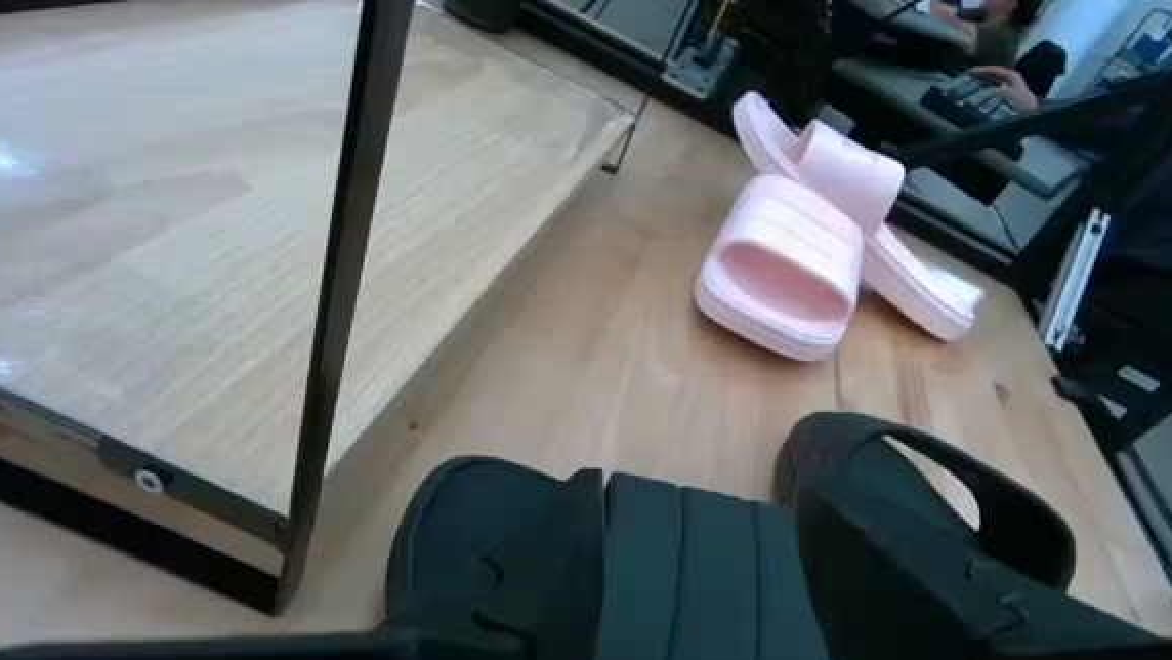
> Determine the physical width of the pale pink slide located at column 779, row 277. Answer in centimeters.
The span of the pale pink slide located at column 779, row 277 from edge to edge is 9.5 centimeters.
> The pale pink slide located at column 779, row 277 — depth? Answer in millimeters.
The camera is separated from the pale pink slide located at column 779, row 277 by 404 millimeters.
